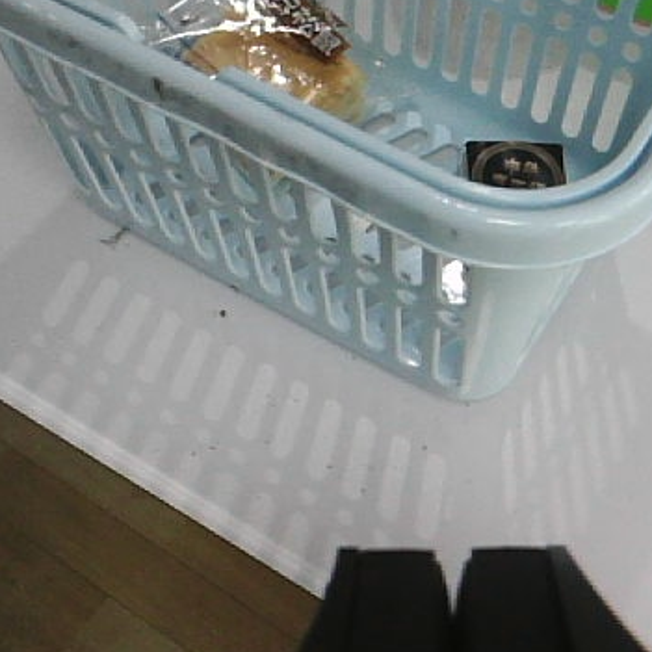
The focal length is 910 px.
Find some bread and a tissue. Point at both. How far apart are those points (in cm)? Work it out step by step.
Bread: pixel (266, 39), depth ≈ 48.2 cm
Tissue: pixel (513, 168), depth ≈ 48.3 cm
Offset across the image ≈ 14.6 cm
Depth offset = 48.3 − 48.2 = 0.1 cm
Total distance = √(offset across the image² + depth offset²) = √(14.6² + 0.1²) = 14.6 cm
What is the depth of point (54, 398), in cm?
43.9
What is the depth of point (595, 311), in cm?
48.4
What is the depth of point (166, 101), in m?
0.301
